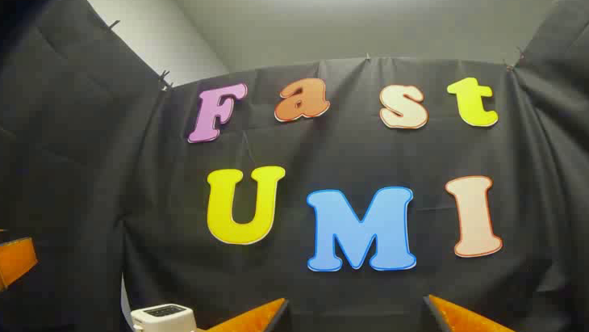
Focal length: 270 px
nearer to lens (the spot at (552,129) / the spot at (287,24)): The spot at (552,129).
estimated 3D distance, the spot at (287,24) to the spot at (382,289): 281.8 centimeters.
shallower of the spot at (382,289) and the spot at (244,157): The spot at (382,289).
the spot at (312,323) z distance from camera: 72.0 centimeters.
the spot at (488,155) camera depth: 74.8 centimeters.
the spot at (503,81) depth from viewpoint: 84.2 centimeters.
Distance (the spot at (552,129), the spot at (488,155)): 33.8 centimeters.
